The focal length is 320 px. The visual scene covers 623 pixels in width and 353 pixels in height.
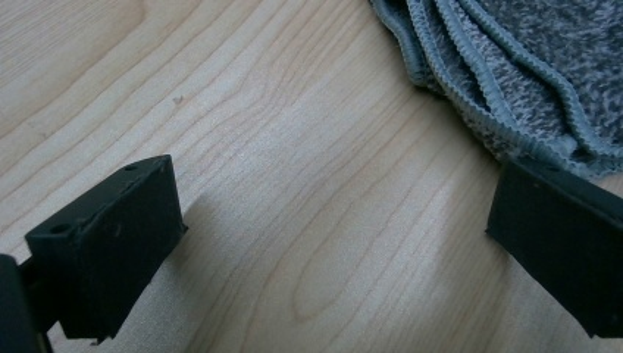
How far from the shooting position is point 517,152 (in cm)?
8.4

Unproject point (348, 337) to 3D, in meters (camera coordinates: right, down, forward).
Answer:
(0.010, 0.043, 0.085)

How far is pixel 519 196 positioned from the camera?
0.244 ft

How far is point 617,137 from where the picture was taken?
93mm

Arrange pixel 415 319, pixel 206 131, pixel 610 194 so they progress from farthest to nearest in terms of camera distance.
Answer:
pixel 206 131
pixel 415 319
pixel 610 194

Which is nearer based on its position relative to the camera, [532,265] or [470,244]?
[532,265]

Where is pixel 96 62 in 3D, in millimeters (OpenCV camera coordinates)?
(-82, -43, 120)

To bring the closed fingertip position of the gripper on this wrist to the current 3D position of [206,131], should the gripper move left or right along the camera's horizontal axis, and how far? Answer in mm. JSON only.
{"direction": "left", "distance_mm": 41}

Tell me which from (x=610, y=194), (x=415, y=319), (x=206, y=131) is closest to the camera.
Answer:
(x=610, y=194)

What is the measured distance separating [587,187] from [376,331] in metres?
0.059

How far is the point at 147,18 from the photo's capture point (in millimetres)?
128

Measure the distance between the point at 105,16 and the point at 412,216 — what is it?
142 millimetres

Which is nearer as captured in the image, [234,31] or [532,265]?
[532,265]

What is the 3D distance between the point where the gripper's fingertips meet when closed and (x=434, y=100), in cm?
4.5

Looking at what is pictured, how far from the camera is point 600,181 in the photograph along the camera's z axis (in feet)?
0.332

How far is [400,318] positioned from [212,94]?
0.095m

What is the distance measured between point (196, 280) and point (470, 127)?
3.80 inches

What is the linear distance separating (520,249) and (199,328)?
0.277 feet

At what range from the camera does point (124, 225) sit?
64 millimetres

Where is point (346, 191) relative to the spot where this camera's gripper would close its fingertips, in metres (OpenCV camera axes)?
(0.006, 0.009, -0.007)

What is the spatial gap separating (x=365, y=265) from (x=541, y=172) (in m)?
0.050

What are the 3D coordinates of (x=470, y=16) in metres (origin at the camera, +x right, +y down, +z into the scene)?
(0.053, -0.053, 0.105)

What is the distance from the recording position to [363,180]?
0.335 ft

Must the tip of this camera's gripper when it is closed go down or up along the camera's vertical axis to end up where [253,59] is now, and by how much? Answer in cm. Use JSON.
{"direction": "up", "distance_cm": 4.0}

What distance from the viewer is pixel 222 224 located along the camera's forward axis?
0.318 ft

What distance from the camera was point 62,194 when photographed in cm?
10.0

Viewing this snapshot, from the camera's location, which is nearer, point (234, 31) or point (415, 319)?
point (415, 319)
